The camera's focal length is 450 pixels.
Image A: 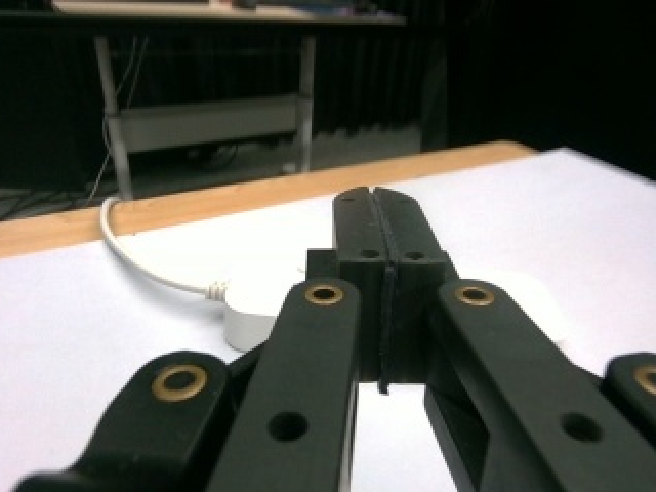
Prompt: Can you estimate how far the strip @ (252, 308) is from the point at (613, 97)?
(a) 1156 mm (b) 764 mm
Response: a

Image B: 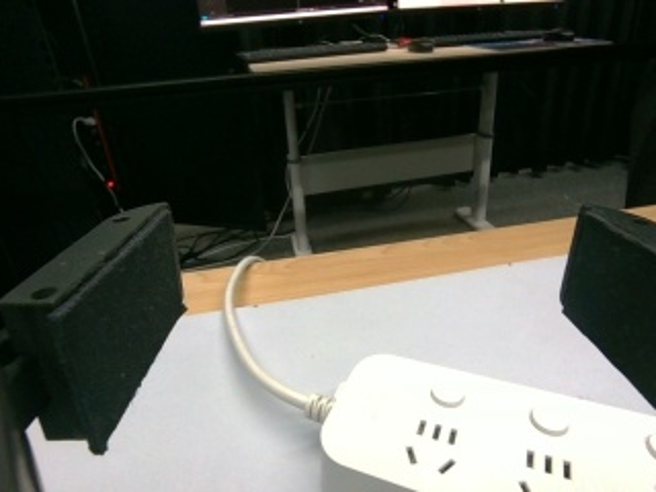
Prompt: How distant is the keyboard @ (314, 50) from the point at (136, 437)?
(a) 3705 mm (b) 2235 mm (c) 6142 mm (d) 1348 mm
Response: d

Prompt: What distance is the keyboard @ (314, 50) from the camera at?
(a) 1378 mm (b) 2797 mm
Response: a

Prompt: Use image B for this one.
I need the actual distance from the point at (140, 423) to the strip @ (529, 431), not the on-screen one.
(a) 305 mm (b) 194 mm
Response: b

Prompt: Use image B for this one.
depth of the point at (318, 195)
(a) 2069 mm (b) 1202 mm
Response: a

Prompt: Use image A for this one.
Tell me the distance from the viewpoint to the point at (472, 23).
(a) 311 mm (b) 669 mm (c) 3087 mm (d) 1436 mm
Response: d

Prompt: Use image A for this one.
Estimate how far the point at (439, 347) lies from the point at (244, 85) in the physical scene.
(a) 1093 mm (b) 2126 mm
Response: b

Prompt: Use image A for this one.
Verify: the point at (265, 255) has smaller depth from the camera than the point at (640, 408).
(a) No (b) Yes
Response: a

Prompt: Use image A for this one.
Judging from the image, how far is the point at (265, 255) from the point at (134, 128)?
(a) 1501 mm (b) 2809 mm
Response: a

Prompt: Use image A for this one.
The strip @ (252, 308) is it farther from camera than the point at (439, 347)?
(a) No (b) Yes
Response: b

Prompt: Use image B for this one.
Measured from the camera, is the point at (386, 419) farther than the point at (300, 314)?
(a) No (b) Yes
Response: a

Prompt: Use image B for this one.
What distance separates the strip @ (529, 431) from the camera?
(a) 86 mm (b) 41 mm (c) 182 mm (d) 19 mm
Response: c

